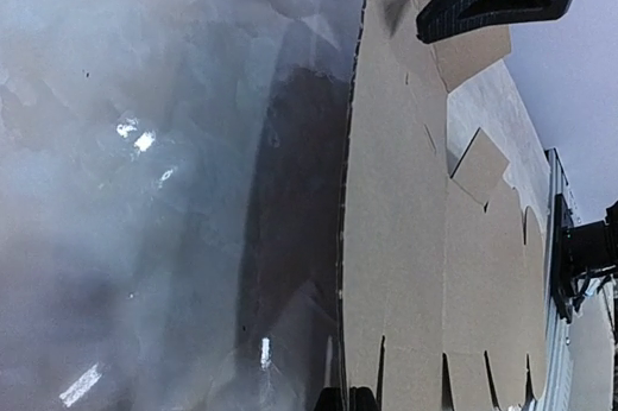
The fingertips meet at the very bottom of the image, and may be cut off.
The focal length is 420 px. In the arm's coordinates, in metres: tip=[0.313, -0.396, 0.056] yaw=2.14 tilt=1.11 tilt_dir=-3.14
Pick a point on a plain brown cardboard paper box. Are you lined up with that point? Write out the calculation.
Plain brown cardboard paper box: pixel (439, 283)
Where the gripper would land if lowered vertically: (236, 392)
Offset right in the image ≈ 0.125 m
Offset up in the image ≈ 0.053 m
Image right, in the arm's axes = (cos(yaw), sin(yaw)) = (cos(2.14), sin(2.14)) = (-0.539, 0.842)
Image up, in the arm's axes = (-sin(yaw), cos(yaw)) = (-0.842, -0.539)
Move = offset right × image right + offset up × image up = 0.125 × (-0.539, 0.842) + 0.053 × (-0.842, -0.539) = (-0.112, 0.077) m
Goal = tip + move = (0.313, -0.396) + (-0.112, 0.077) = (0.201, -0.319) m
Distance to move = √((-0.112)² + 0.077²) = 0.136 m
Lined up (within 0.02 m)? 0.136 ≥ 0.02, so no
